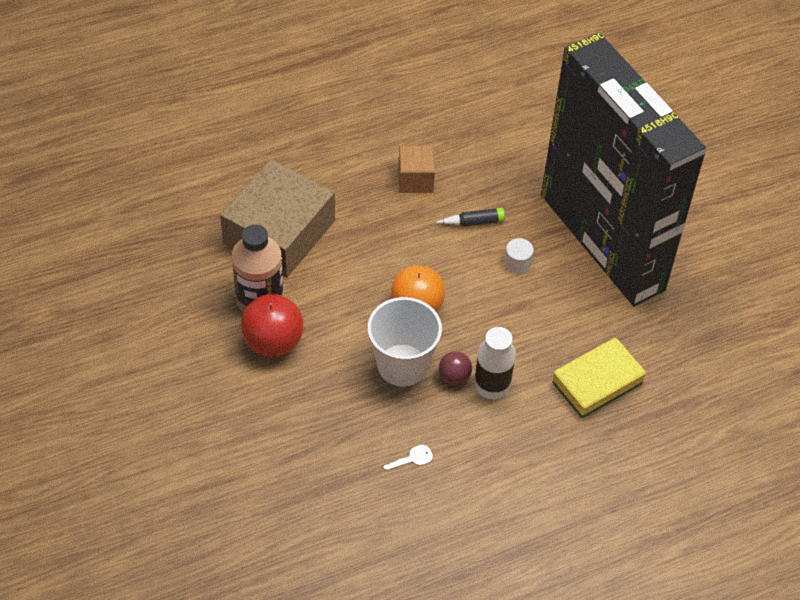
the cup located at (404,338) z-depth (metres):
1.89
the box located at (281,212) ↔ the sponge located at (598,377) distance (metres):
0.44
measured depth of the box located at (281,212) (metres):
1.94
lens-to-surface at (611,126) distance (metres):
1.80
lens-to-cylinder located at (518,256) distance (metres):
1.94
the sponge located at (598,377) depth (metres):
1.85
